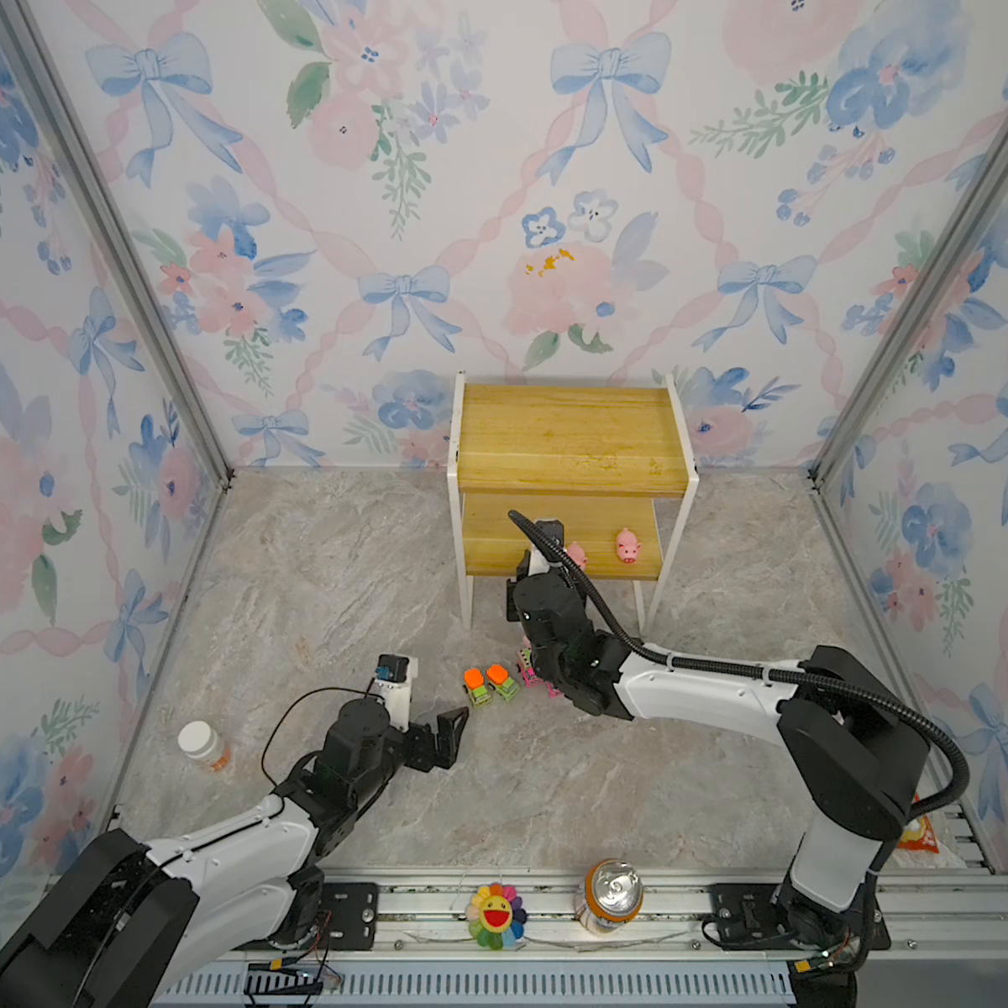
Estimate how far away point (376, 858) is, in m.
0.799
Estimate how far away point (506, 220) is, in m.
0.897
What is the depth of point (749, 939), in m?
0.736
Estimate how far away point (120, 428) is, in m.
0.934
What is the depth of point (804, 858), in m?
0.617
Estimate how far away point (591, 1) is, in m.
0.711
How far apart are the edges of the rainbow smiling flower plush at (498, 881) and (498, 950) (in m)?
0.071
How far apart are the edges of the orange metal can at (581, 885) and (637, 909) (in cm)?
6.3
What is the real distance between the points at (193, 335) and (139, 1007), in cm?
91.2
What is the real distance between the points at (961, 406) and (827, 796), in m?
0.713
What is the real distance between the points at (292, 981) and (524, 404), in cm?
76.6
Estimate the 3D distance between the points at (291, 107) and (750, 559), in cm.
96.7
